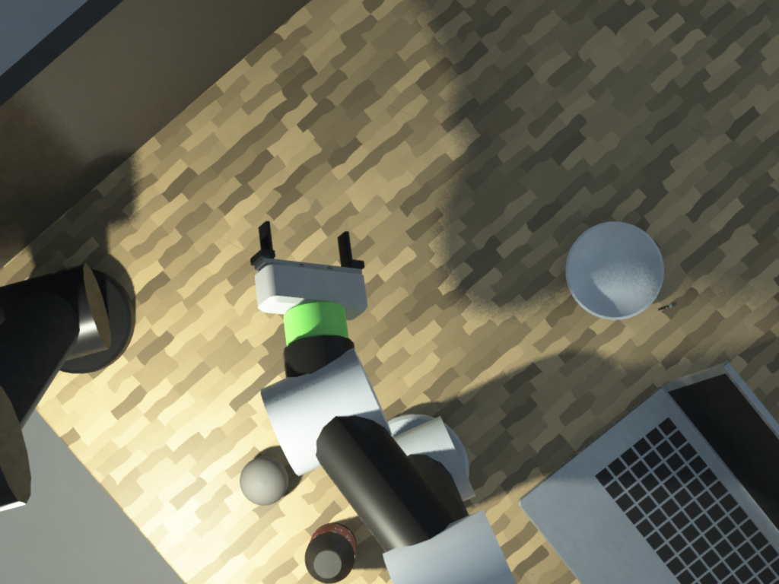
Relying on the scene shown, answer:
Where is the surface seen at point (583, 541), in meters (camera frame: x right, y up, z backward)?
(0.227, -0.292, -1.926)

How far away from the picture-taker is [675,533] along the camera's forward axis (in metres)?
1.93

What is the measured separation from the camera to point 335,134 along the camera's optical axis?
1953 millimetres

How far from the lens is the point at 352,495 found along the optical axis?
161.0 cm

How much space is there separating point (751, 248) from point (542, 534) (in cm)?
42.1

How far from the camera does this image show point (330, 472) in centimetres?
163.5

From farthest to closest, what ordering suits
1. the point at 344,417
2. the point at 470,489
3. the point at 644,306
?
the point at 644,306
the point at 470,489
the point at 344,417

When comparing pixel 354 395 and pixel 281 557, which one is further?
pixel 281 557

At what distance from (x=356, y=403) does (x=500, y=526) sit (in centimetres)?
38.1

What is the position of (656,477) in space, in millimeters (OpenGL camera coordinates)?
(314, -218, -1928)

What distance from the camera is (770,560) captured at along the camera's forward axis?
1.92 metres

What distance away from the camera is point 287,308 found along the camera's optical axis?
170.8cm

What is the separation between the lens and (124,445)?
1.94 metres

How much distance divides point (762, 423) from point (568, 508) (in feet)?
0.93

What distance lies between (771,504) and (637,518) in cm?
15.5

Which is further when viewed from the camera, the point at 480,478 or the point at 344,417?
the point at 480,478

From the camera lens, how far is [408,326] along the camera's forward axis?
1.95 meters

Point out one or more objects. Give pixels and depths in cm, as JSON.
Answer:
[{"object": "bottle", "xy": [331, 553], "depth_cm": 178.2}, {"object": "laptop", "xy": [671, 490], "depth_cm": 192.6}]
